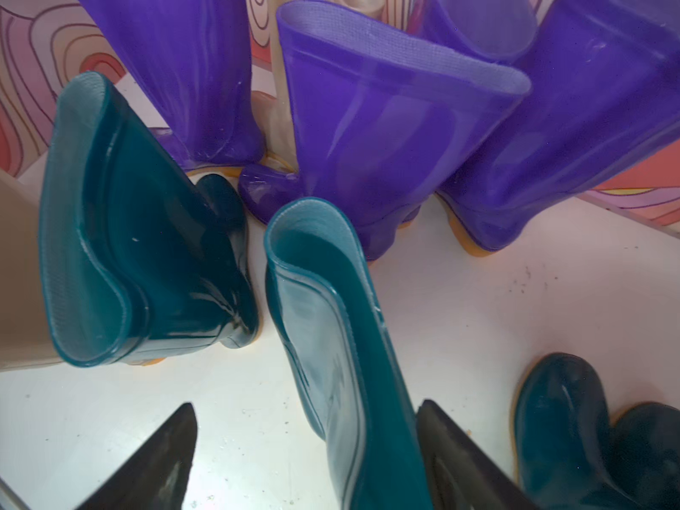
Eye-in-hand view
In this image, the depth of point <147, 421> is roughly 33cm.
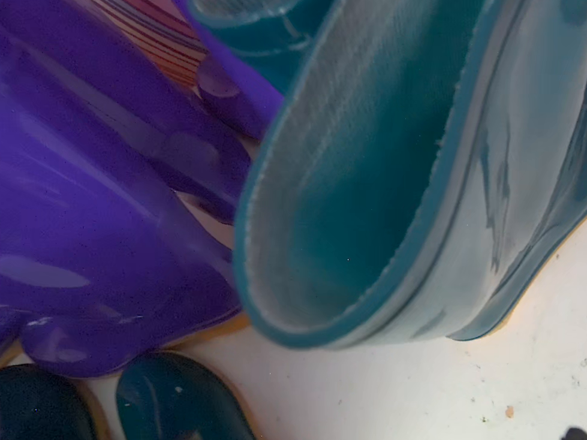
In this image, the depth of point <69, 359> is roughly 42cm.
